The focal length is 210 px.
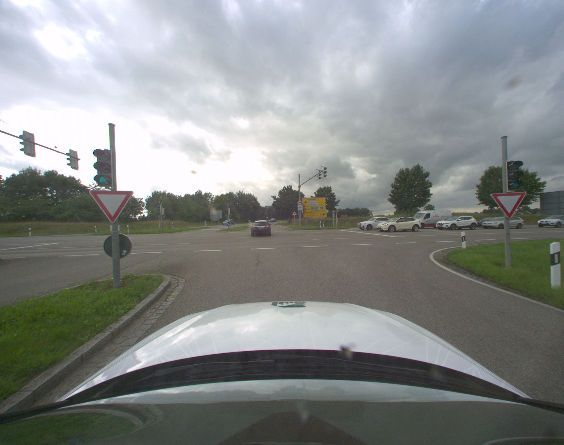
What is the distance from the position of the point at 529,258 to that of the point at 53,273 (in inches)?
632

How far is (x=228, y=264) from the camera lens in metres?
7.58

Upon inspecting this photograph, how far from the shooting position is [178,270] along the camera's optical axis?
6769 mm

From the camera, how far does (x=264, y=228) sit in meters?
18.6

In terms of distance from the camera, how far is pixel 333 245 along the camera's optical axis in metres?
12.3

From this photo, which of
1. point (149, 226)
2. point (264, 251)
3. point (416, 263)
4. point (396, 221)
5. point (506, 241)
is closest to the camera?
point (149, 226)

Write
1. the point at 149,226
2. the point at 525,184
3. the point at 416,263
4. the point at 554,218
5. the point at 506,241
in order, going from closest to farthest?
the point at 149,226, the point at 416,263, the point at 506,241, the point at 554,218, the point at 525,184

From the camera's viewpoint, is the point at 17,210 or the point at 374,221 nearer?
the point at 374,221

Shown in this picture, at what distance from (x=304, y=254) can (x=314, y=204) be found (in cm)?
2122

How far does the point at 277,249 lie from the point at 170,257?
494cm

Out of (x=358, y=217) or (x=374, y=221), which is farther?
(x=358, y=217)

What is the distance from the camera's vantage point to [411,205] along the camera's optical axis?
127 ft

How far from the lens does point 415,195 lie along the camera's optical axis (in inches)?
1681

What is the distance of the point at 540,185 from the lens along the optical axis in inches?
1453

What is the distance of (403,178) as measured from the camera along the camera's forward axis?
4047 centimetres

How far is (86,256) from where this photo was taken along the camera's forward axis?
9870 mm

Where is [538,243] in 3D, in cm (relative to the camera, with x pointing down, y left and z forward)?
(118, -1352, 1131)

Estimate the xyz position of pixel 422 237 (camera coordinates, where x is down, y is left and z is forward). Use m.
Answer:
(1.19, -10.13, 15.66)

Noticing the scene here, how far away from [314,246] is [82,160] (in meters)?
9.78

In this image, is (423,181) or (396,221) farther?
(423,181)

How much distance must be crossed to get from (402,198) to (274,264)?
40.0 metres

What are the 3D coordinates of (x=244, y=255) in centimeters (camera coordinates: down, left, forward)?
(152, 189, 954)

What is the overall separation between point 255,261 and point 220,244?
591cm
